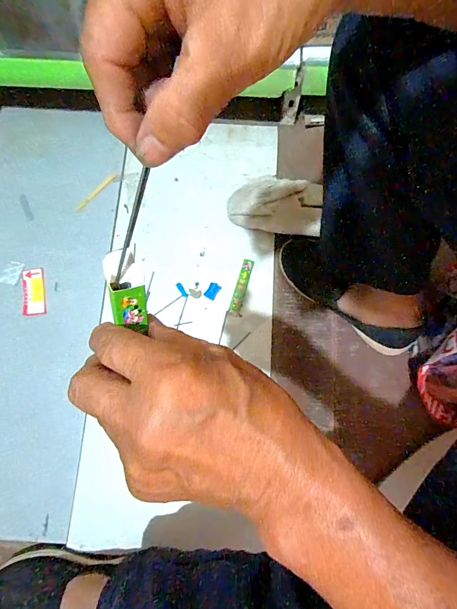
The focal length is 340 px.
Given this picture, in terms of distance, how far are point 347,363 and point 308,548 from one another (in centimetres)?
49.0

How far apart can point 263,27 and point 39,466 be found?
684 millimetres

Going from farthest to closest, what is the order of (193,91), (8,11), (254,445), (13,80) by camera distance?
(13,80)
(8,11)
(254,445)
(193,91)

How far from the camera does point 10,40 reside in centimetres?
55.2

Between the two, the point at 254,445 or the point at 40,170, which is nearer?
the point at 254,445

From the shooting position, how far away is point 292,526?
154 millimetres

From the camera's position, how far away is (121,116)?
147 millimetres

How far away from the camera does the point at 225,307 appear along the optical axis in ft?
2.03

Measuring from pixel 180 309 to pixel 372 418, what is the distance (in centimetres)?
38.5

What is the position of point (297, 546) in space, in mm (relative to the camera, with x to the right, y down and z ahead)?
(31, 108, 153)

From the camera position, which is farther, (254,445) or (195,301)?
(195,301)

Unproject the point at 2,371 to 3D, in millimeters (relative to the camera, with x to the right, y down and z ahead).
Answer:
(-392, 116, 593)

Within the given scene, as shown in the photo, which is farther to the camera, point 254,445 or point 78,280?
point 78,280

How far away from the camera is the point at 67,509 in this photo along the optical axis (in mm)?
564

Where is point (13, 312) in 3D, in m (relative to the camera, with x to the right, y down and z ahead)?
(-0.382, 0.014, 0.608)

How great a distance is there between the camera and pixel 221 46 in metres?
0.12

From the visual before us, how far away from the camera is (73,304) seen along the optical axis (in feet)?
2.13

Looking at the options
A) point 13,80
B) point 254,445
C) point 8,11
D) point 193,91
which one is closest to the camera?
point 193,91

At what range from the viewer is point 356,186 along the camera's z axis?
44.1 cm

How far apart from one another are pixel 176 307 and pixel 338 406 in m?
0.33

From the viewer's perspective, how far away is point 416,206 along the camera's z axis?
1.383ft

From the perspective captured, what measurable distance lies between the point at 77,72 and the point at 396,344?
73.4 cm

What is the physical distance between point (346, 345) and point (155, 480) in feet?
1.71
